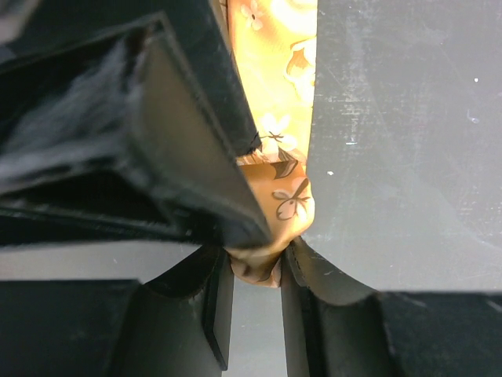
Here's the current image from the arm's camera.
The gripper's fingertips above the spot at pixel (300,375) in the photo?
yes
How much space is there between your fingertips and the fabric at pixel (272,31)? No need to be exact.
around 9 cm
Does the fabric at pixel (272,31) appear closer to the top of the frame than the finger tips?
yes
